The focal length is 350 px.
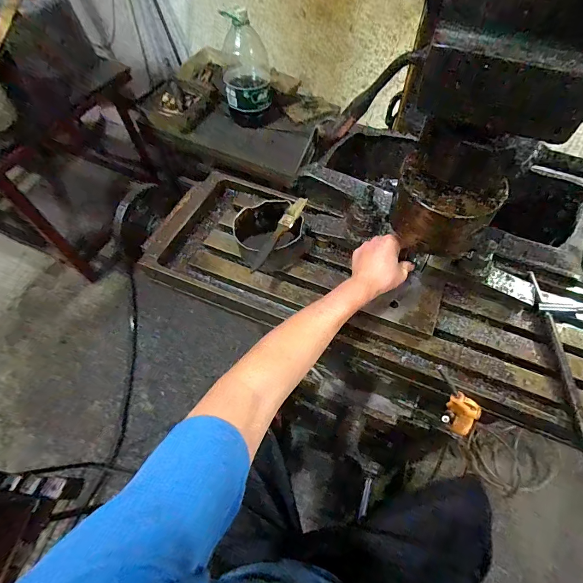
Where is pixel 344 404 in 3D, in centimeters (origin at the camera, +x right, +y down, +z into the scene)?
(10.0, 20.8, 62.9)

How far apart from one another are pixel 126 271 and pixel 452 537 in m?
1.570

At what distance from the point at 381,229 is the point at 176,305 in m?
1.165

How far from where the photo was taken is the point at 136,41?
175.8cm

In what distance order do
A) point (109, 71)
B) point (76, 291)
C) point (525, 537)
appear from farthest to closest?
point (76, 291) → point (109, 71) → point (525, 537)

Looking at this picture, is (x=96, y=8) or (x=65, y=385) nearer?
(x=65, y=385)

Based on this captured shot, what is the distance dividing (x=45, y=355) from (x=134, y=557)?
1502mm

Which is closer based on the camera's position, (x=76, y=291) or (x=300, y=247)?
(x=300, y=247)

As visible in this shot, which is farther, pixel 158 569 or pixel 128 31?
pixel 128 31

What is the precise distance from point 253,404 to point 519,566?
1.312 m

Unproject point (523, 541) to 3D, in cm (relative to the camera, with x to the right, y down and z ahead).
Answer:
(76.3, 82.0, 107.1)

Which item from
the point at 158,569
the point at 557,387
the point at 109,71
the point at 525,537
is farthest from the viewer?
the point at 109,71

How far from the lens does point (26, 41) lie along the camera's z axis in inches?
44.65

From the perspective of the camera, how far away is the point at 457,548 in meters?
0.499

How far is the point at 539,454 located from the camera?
112.2cm

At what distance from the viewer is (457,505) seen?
532mm

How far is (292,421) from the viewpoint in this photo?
1.165 m

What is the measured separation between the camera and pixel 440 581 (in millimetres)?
476

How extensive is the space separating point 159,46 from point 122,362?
5.107ft

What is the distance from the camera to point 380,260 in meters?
0.470

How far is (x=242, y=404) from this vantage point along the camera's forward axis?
0.327 meters

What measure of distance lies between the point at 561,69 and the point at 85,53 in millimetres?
1505

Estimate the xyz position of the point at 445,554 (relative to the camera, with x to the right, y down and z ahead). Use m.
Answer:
(0.230, 0.392, 0.496)
